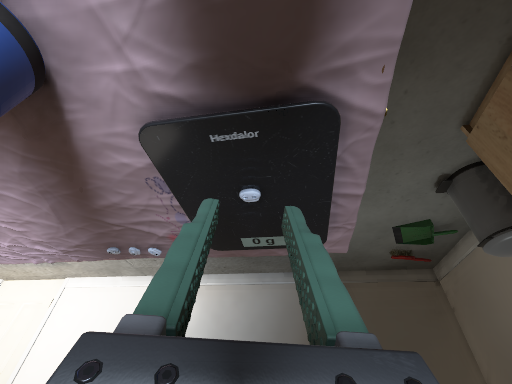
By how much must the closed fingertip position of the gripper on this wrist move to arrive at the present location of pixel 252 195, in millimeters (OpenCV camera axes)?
(0, -11, 80)

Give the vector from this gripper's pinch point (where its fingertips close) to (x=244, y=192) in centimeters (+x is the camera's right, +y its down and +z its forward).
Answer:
(-0.8, -1.4, 7.6)

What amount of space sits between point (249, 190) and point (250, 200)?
1.4 centimetres

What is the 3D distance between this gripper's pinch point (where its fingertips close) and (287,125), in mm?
76

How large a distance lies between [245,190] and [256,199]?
0.016 metres

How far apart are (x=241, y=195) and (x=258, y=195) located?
17mm

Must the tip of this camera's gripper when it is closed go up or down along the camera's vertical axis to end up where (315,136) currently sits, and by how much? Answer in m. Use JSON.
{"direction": "up", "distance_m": 0.060}

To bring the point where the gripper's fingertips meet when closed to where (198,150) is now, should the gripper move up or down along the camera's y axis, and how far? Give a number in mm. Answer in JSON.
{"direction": "up", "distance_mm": 52}

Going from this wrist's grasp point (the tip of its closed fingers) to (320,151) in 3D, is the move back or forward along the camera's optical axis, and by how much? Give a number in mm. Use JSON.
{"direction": "forward", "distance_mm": 39}

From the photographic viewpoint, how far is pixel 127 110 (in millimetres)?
204

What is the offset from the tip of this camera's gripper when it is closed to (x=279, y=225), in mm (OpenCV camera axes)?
(33, 27, 129)

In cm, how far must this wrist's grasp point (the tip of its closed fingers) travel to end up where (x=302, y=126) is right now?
8.0

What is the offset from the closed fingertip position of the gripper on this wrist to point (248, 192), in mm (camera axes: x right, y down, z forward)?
(-4, -14, 75)

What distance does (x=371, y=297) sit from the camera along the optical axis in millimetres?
1946

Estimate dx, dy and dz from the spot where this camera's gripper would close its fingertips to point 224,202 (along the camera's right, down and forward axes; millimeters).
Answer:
(-32, -3, 99)

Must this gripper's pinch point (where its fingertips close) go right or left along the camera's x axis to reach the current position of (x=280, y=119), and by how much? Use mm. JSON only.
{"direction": "right", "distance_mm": 22}

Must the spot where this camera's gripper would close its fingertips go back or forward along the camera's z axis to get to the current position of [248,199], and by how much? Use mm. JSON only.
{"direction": "forward", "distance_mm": 82}

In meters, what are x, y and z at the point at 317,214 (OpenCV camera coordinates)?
(0.071, 0.026, 0.276)

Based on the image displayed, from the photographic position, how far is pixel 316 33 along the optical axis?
0.157 metres

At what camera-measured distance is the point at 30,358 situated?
206.5 cm
